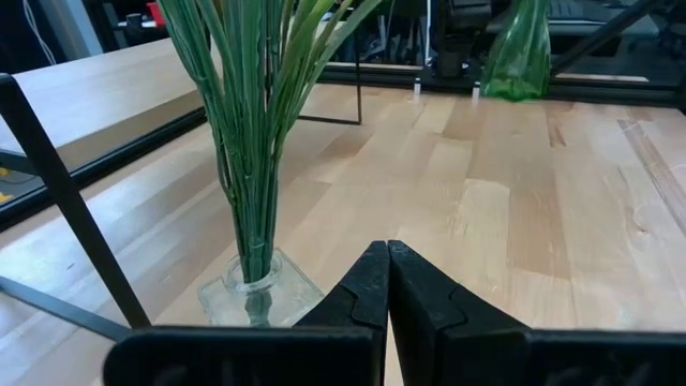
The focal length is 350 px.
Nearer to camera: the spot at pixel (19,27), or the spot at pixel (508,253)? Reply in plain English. That would be the spot at pixel (508,253).
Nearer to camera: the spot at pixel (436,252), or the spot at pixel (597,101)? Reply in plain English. That would be the spot at pixel (436,252).
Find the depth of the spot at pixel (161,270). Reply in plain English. Estimated at 11.9 in.
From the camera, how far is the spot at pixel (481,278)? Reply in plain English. It's about 10.9 in away.
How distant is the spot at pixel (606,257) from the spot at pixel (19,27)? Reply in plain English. My estimate is 168.7 in.
